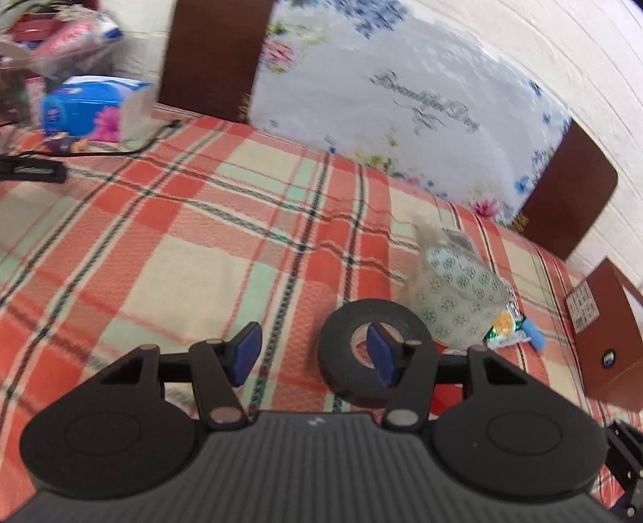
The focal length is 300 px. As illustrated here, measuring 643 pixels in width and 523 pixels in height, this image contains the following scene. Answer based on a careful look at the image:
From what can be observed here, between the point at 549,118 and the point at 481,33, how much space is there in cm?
16.4

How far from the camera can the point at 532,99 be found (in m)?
0.304

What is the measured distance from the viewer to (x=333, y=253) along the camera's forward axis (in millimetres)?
251

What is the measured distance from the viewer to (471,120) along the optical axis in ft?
1.144

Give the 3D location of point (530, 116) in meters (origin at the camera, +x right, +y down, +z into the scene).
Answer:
(0.323, -0.212, 0.321)

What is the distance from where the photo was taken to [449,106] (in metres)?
0.343

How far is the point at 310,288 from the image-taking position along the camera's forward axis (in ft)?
0.728

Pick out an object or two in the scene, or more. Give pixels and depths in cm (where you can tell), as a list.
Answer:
- blue tissue pack (89, 104): 22.7 cm
- box (607, 346)
- black tape roll (342, 342): 18.2 cm

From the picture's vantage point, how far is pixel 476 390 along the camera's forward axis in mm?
65

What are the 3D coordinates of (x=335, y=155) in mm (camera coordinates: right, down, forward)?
(32, -150, 412)

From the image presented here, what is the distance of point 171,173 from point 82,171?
0.099 m

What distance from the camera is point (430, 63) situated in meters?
0.309

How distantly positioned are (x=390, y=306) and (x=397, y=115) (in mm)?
288

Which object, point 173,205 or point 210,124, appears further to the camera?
point 210,124

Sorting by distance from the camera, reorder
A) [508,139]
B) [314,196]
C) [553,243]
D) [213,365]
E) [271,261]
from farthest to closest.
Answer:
[553,243] > [508,139] > [314,196] > [271,261] > [213,365]

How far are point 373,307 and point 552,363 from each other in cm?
25.3

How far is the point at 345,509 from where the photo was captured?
0.037 m

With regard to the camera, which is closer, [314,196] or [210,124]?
[314,196]
